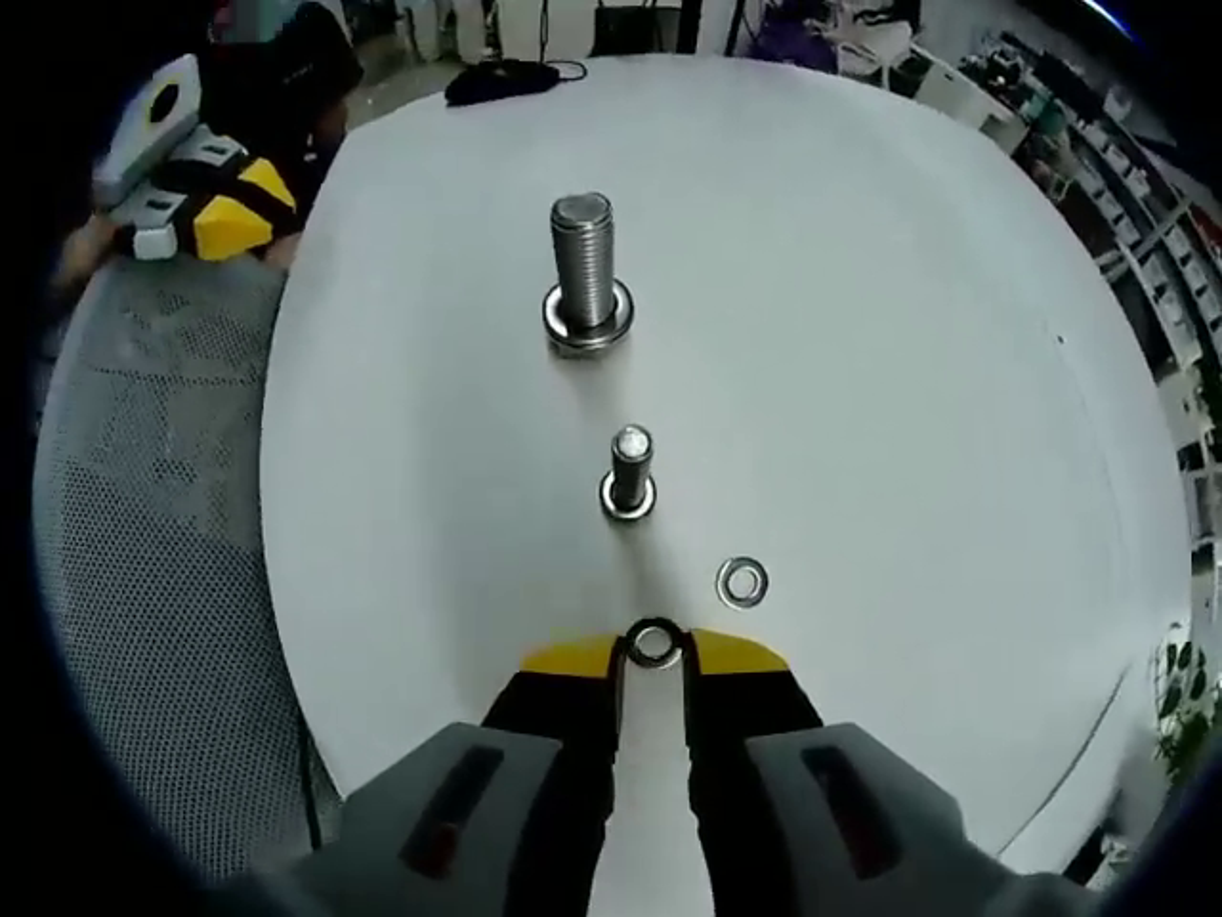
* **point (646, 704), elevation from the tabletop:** 0 millimetres
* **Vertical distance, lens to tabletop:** 146 millimetres
